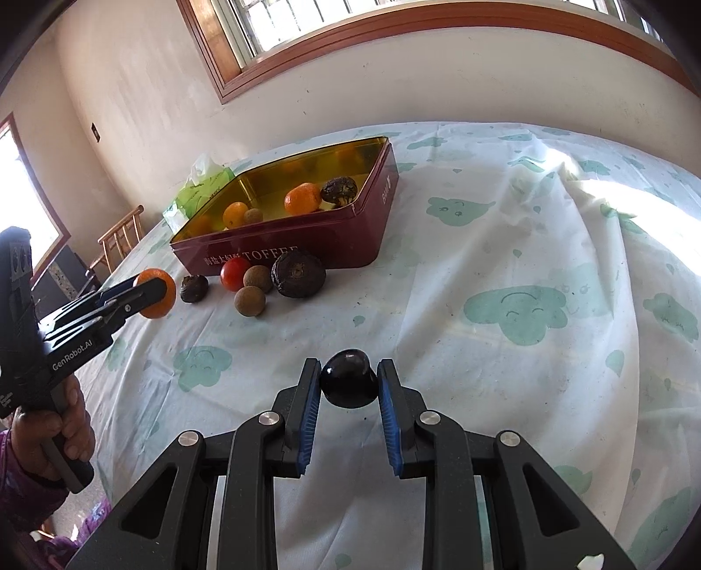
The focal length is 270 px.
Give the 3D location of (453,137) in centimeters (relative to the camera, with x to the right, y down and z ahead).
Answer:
(16.7, -25.8, 35.3)

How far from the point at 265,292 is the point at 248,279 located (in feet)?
0.058

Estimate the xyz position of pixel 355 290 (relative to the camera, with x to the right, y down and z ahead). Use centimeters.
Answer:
(0.5, -0.6, 18.7)

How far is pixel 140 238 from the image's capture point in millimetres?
967

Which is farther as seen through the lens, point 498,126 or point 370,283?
point 498,126

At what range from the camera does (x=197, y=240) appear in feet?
0.754

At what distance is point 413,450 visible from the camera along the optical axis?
68 millimetres

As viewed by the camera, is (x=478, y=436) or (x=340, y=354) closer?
(x=478, y=436)

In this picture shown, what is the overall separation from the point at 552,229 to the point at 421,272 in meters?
0.121

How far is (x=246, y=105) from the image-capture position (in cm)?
69.8

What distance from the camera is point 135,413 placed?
0.168 m

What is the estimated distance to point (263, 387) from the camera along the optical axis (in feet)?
0.508

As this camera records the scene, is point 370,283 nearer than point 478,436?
No

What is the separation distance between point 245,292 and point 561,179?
0.297m

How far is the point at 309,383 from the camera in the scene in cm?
9.9

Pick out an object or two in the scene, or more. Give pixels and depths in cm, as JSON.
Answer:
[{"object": "dark plum", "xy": [349, 382], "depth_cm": 10.7}]

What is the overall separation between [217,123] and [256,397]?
1094mm

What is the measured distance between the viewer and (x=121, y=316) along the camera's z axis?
0.447ft
